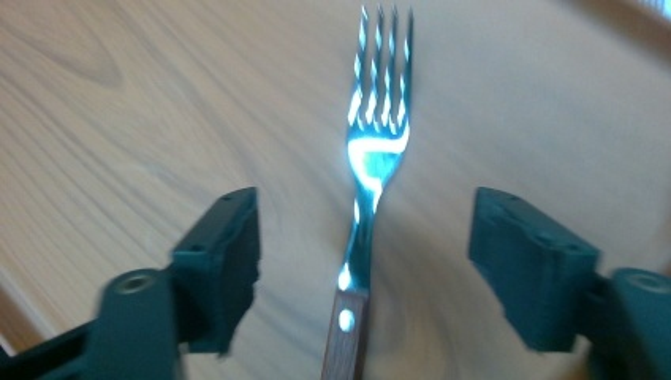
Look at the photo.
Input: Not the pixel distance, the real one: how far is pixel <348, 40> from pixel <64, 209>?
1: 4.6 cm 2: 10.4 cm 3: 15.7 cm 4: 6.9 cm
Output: 3
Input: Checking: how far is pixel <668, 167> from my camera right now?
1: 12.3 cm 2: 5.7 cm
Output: 1
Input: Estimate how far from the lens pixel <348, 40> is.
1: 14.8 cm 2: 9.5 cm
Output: 1
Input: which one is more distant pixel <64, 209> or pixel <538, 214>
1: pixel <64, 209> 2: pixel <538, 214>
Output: 1
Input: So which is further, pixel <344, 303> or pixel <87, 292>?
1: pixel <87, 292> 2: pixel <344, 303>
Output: 1
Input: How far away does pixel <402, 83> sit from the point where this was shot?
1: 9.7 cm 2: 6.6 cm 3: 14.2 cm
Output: 3
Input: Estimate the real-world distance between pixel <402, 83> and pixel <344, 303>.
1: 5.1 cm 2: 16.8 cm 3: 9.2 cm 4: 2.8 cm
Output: 3
